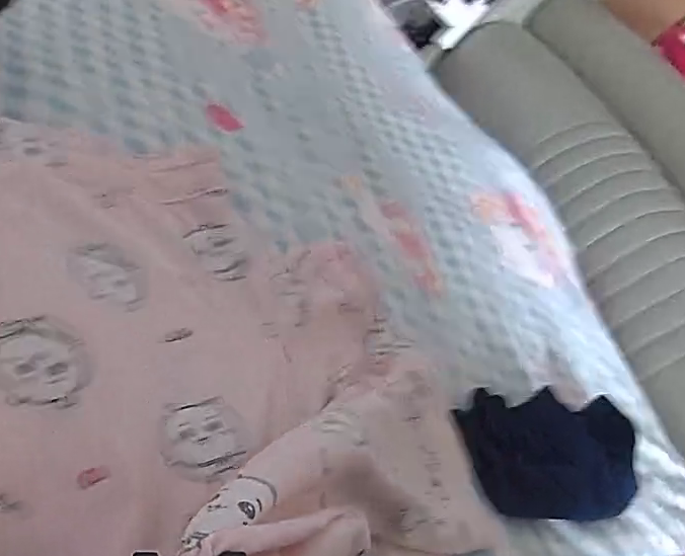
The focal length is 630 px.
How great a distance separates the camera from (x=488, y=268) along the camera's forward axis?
759 mm

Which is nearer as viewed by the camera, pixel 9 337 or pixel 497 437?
pixel 9 337

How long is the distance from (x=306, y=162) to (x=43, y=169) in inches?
12.98

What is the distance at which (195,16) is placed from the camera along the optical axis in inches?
26.19

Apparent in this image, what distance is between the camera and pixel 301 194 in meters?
0.535

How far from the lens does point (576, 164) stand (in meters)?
1.190

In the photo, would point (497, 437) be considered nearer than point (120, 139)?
No

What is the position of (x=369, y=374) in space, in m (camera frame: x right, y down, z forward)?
(0.018, 0.063, 0.413)

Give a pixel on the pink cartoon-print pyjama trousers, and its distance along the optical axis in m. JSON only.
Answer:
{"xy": [36, 368], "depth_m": 0.216}

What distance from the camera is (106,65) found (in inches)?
17.47

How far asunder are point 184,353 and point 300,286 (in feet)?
0.487

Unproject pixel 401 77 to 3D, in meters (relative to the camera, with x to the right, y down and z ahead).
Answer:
(0.113, -0.342, 1.034)

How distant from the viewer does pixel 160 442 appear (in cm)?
23.9

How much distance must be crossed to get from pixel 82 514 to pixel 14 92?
26.9 cm

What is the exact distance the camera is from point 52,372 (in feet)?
0.722

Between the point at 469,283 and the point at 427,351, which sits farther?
the point at 469,283

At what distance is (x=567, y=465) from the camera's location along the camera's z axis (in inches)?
20.32

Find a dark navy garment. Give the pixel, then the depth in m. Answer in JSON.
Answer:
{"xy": [548, 464], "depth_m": 0.500}

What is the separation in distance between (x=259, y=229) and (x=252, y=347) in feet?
0.414
